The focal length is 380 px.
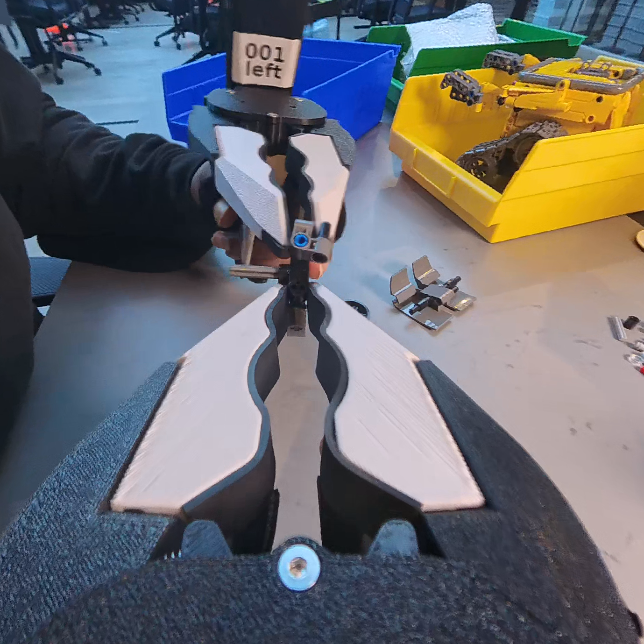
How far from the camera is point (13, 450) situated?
0.719ft

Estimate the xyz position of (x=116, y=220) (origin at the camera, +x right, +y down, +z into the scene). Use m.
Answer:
(-0.179, -0.088, 0.320)

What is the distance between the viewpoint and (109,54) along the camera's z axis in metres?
4.057

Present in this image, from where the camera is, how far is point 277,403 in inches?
9.71

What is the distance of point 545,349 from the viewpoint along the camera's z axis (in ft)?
0.932

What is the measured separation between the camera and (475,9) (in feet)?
2.170

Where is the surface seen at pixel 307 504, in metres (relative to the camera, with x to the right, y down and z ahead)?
(-0.008, 0.099, 0.202)

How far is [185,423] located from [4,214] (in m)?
0.263

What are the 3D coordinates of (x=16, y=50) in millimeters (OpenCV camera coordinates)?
(-2850, -2529, 3392)

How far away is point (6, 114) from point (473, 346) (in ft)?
1.296

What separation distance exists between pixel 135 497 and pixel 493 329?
11.32 inches

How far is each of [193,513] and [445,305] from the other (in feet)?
0.936

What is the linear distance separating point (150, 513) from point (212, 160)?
0.529ft

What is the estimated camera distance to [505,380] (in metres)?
0.263

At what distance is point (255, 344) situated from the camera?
10.0 centimetres

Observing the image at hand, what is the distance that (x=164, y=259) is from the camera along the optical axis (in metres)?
0.341

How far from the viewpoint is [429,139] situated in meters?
0.489

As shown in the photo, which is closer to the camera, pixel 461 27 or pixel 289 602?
pixel 289 602

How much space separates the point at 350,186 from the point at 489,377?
0.996 ft
